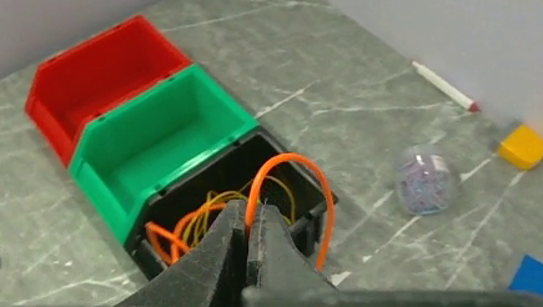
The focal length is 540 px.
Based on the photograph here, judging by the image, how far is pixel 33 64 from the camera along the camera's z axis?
75.3 centimetres

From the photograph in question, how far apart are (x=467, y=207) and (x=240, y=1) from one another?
44.8cm

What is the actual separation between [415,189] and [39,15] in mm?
545

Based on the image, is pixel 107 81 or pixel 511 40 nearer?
pixel 511 40

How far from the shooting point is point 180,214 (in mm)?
551

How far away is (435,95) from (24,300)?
52.8 cm

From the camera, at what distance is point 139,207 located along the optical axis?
1.712ft

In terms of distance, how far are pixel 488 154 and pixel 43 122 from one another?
0.523m

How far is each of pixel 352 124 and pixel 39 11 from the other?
44.8 centimetres

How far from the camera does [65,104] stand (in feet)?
2.222

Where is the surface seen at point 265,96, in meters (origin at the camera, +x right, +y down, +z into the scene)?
(-0.008, -0.073, 0.697)

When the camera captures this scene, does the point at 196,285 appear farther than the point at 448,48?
No

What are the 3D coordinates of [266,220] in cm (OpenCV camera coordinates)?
(-0.1, 1.5, 12.4)

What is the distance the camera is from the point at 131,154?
630mm

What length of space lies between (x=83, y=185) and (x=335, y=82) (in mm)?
337

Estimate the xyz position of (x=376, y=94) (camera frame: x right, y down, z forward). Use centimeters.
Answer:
(13.5, -7.6, 69.4)

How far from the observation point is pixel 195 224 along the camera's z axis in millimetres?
548

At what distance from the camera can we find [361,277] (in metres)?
0.546

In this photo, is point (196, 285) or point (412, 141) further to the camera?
point (412, 141)

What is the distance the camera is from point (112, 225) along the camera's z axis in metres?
0.551

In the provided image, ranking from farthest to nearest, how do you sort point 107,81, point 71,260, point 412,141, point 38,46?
point 38,46 > point 107,81 > point 412,141 > point 71,260

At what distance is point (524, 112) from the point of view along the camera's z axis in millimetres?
622

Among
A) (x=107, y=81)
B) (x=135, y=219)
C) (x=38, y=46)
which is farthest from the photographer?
(x=38, y=46)
